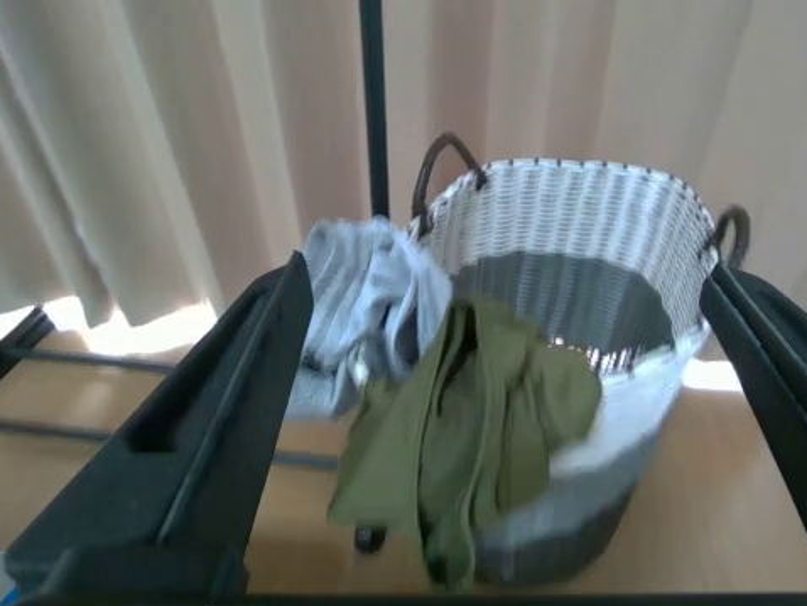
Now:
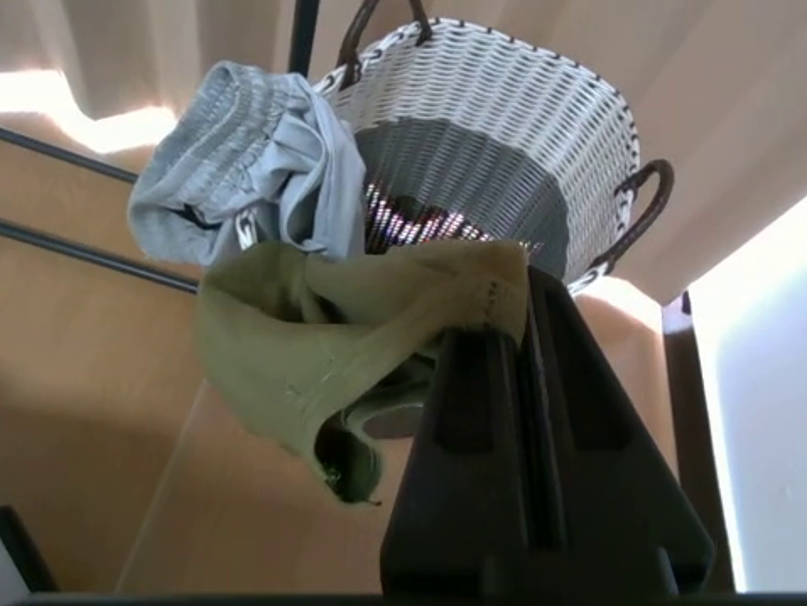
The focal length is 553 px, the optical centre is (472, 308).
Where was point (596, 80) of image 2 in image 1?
[648, 172]
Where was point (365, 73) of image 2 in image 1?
[437, 219]
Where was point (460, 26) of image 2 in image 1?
[510, 163]
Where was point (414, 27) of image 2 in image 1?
[471, 175]
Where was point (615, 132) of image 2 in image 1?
[681, 210]
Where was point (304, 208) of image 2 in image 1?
[407, 331]
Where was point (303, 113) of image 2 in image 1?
[389, 248]
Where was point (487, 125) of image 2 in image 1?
[560, 242]
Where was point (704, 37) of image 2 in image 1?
[739, 108]
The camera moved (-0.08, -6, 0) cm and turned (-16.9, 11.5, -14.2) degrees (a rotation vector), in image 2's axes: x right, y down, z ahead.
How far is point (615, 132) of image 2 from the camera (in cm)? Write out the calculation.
Same point in image 1: (681, 210)
Lens distortion: small
Corrected for the turn = (681, 210) rotated by (16.9, -11.5, 14.2) degrees = (612, 85)
Disparity in y = 85 - 132 = -47 px
Pixels from centre = 85 - 308 = -223 px
Depth = (focal length * move down - pixels from centre * move ahead) / disparity = (553 * (-6) - (-223) * 0) / (-47) = (-3318 - 0) / (-47) = -3318 / (-47) = 70.6 cm
